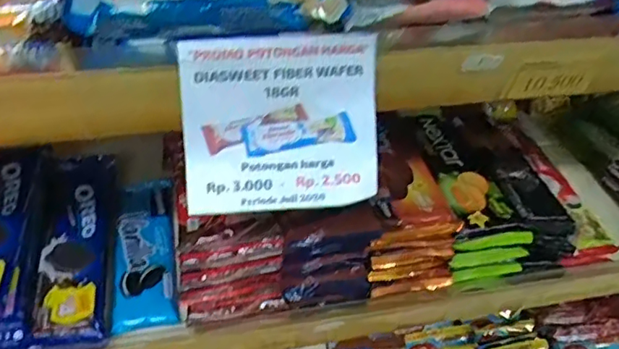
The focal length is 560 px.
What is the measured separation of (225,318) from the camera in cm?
40.8

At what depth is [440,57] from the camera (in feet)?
1.005

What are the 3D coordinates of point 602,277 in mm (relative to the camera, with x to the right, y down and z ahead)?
(248, 87, 470)

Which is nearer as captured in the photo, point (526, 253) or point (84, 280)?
point (84, 280)

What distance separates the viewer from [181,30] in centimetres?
26.7

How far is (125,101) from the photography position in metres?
0.265

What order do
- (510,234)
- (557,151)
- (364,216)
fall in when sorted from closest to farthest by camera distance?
1. (364,216)
2. (510,234)
3. (557,151)

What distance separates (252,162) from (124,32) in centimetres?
8.5

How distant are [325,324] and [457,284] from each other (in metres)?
0.110

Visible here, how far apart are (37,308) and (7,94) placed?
184mm

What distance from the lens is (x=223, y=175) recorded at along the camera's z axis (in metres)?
0.275

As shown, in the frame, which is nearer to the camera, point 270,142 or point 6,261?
point 270,142

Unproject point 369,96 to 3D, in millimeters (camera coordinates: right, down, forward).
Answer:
(30, -39, 279)

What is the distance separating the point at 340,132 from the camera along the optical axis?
279 millimetres

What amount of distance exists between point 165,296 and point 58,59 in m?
0.214

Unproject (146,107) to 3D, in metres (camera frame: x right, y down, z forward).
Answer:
(-0.078, -0.032, 0.265)

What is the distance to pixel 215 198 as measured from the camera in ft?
0.896

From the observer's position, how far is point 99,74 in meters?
0.261

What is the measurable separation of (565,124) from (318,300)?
35.5cm

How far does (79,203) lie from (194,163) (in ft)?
0.783

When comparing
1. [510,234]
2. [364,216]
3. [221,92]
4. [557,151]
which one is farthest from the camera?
[557,151]

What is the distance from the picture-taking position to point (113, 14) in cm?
25.4

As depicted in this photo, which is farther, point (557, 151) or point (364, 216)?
point (557, 151)
